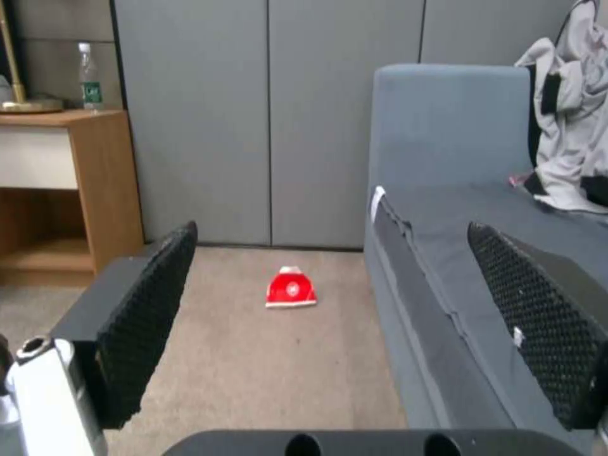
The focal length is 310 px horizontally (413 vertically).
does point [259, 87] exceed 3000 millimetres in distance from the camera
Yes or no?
no

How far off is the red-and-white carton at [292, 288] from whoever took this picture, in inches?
41.0 inches

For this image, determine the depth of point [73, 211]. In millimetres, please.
1293 millimetres

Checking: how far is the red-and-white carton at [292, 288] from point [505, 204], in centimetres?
65.3 centimetres

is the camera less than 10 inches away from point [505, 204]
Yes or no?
no

